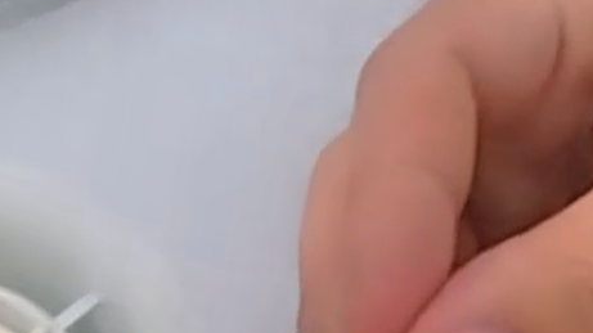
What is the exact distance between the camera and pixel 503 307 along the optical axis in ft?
0.42

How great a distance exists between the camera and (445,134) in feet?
0.46

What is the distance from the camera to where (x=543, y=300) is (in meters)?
0.13

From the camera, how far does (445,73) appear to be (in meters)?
0.14

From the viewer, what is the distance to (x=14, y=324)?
12.6 centimetres

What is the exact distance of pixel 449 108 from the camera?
5.54 inches

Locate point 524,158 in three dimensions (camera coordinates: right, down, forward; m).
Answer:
(0.037, -0.001, 0.169)

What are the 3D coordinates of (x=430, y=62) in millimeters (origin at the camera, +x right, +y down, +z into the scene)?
(19, -15, 145)

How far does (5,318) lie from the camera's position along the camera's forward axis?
126 millimetres

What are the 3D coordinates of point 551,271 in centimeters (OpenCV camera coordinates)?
(3.3, 1.4, 13.2)

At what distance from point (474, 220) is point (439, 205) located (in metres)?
0.04

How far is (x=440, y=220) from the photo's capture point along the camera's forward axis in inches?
5.27

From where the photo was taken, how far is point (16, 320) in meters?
0.13
